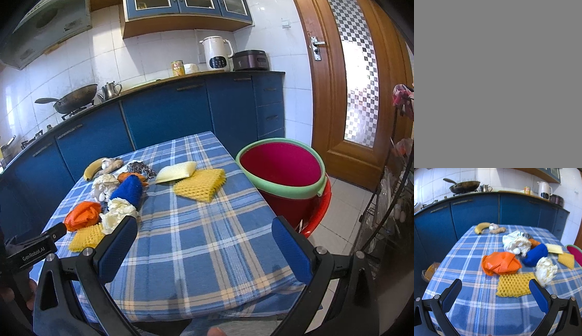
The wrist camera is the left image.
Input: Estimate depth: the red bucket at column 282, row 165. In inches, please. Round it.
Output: 19 in from the camera.
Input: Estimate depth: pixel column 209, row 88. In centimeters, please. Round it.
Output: The depth is 82 cm.
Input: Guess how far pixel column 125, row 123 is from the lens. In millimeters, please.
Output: Its depth is about 672 mm.
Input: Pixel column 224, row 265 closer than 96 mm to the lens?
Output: No
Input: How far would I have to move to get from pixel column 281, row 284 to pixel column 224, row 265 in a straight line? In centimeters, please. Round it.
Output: Around 7 cm, point to point.
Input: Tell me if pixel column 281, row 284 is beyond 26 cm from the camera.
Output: No
